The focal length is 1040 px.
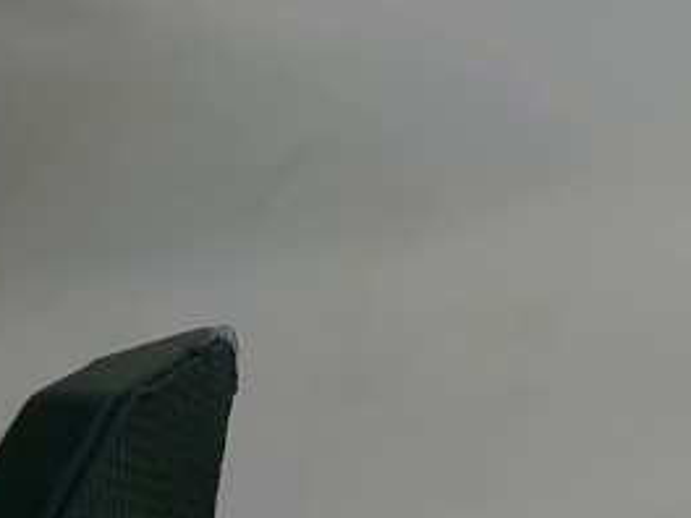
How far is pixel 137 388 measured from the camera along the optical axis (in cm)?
8.1

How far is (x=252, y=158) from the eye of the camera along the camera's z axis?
23.9cm

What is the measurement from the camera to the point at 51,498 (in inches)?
2.71

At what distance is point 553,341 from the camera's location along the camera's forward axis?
0.192m

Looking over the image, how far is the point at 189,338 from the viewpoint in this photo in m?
0.097

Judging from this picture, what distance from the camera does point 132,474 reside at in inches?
3.05
